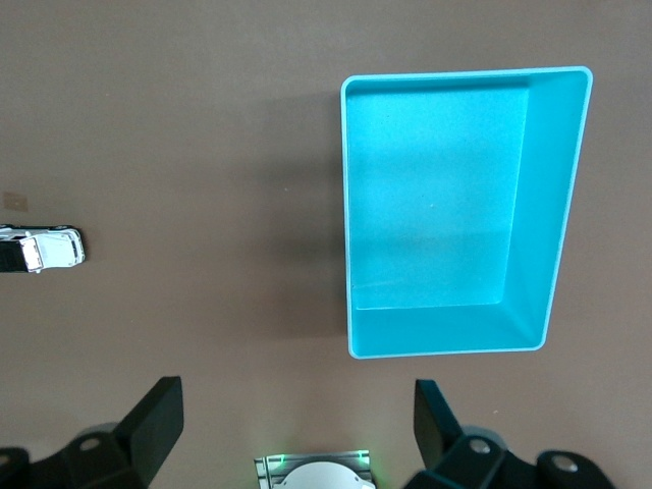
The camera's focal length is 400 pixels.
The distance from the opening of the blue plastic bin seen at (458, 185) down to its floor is 10 cm.
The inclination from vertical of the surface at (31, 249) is 48°.
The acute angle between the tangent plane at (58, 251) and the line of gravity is 82°.
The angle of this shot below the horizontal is 69°.
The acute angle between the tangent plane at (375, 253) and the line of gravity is 90°.
